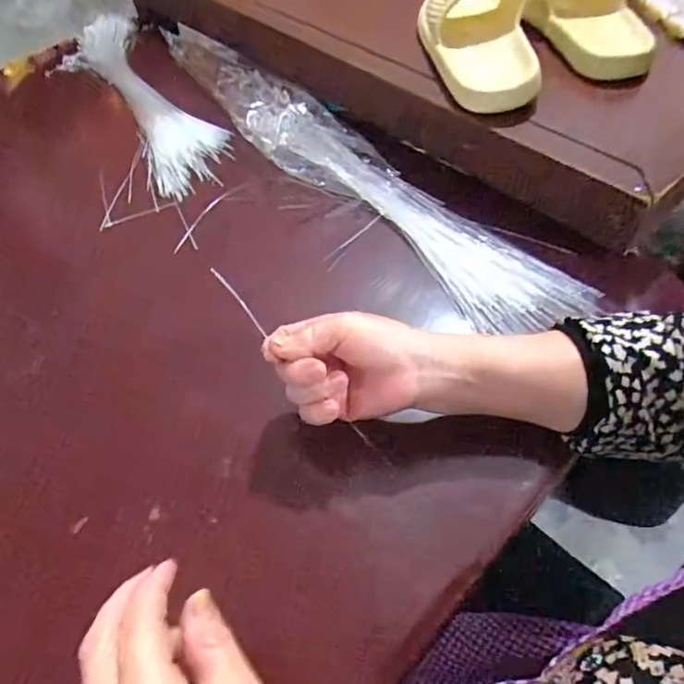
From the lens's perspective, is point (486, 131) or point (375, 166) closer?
point (486, 131)

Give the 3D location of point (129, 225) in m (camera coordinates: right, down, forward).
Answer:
(-0.243, -0.133, 0.606)

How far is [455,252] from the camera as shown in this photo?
0.51 metres

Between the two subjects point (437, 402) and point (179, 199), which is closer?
point (437, 402)

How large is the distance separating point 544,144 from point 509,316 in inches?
6.24

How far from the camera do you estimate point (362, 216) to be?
0.57 meters

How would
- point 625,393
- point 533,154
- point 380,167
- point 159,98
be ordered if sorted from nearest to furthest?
point 625,393
point 533,154
point 380,167
point 159,98

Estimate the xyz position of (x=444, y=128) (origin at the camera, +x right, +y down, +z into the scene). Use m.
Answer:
(0.109, -0.227, 0.564)

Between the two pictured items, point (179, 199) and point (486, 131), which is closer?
point (486, 131)

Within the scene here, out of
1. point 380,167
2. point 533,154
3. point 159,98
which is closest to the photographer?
point 533,154

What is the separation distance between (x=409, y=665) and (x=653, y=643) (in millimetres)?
363

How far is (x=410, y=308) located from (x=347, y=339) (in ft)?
0.91

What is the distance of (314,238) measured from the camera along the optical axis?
0.58 metres

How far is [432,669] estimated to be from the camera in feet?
1.71

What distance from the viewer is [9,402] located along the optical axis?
59.8 cm

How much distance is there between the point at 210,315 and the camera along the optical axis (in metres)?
0.64

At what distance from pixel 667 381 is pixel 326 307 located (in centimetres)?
37.2

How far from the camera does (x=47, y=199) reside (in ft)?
2.29

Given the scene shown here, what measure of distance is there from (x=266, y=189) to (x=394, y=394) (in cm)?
33.1

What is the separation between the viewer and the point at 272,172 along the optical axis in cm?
60.2

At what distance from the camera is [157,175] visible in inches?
25.15

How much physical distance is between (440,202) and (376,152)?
10.3cm

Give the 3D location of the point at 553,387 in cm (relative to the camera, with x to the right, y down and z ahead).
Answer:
(14.7, 3.2, 37.0)
